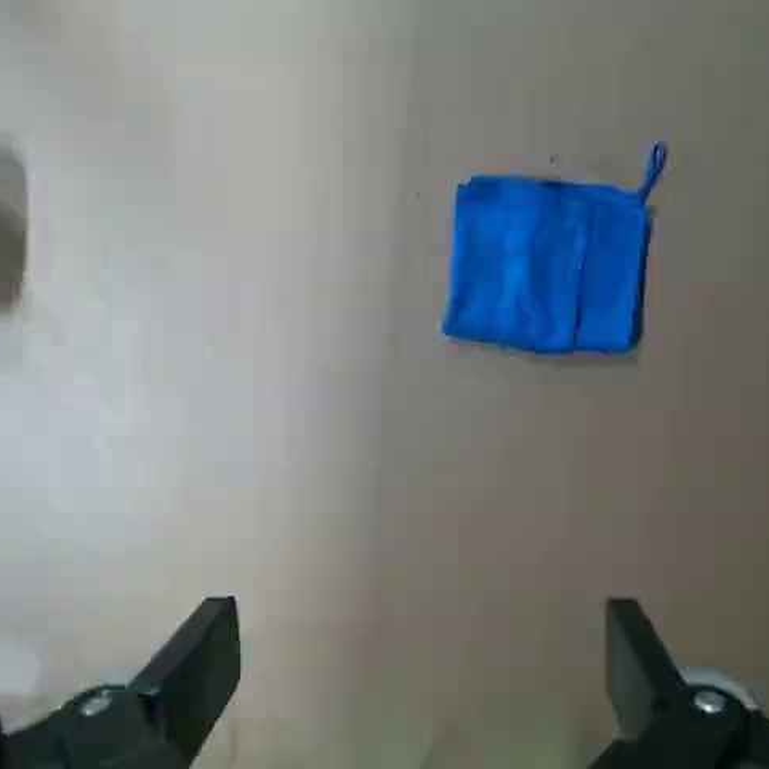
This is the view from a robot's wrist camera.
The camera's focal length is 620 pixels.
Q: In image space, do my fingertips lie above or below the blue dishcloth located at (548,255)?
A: below
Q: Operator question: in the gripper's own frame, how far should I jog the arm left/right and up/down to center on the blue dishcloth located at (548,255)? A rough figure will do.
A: right by 0.09 metres; up by 0.13 metres
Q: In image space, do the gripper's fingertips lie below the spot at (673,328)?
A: yes
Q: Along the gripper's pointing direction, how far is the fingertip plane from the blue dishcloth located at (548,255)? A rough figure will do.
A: around 0.42 metres
